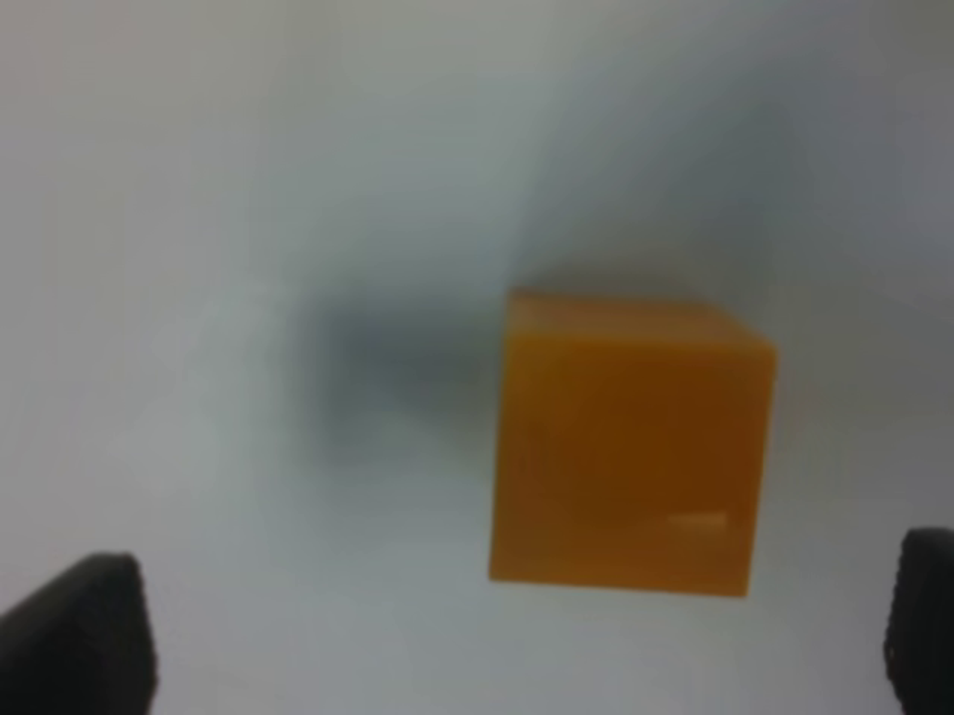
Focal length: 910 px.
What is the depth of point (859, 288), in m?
0.18
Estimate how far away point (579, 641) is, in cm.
19.4
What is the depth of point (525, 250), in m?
0.18
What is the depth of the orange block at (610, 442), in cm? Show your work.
Actual size ≈ 4.1 cm
Endpoints: (500, 435), (762, 453)
Size in the image = √((762 - 500)² + (453 - 435)²) = 263 px
Depth = focal length · actual size / size in the image = 910 · 4.1 / 263 = 14.2 cm
